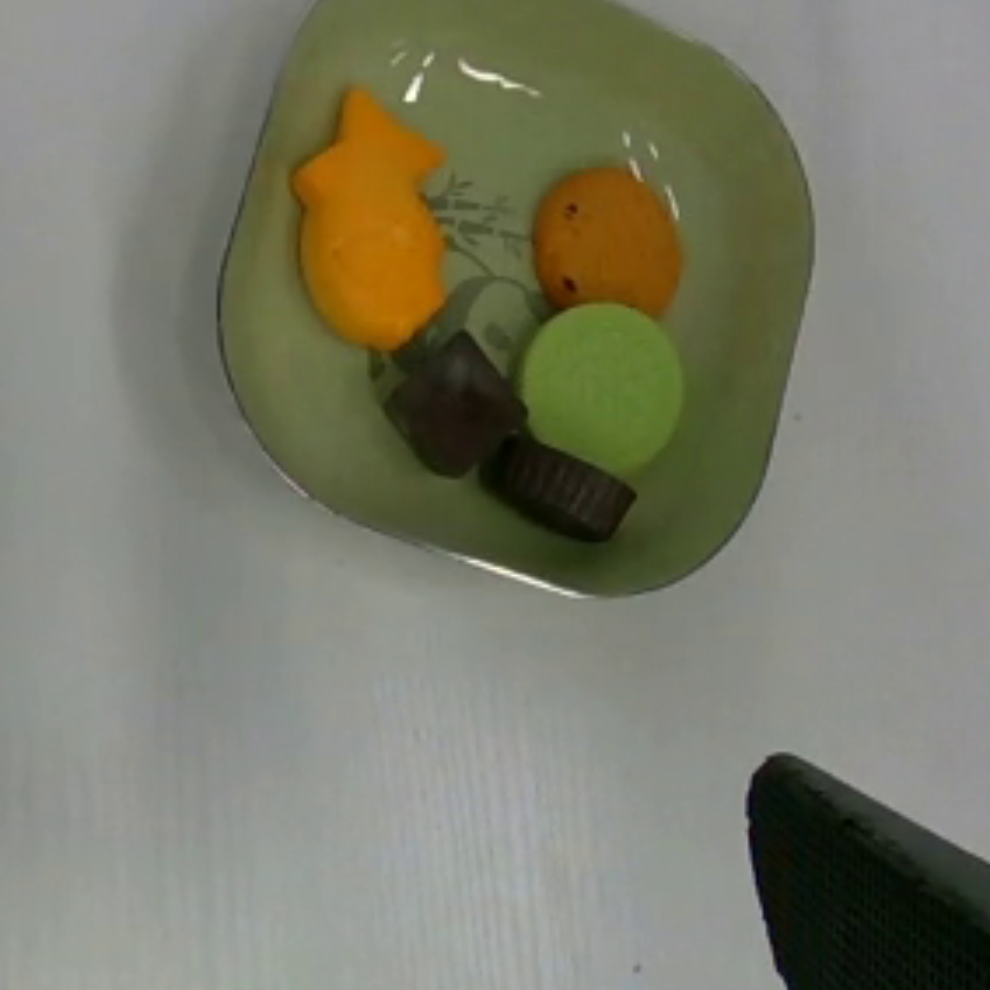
Would making a life-size cutout of the green round at pixel [599, 372] as large as the light green plate at pixel [512, 64] really is require scaling it up?
yes
In a largest-first ranking, would it be wrong to place the orange round at pixel [606, 239] ahead of the light green plate at pixel [512, 64]?
yes
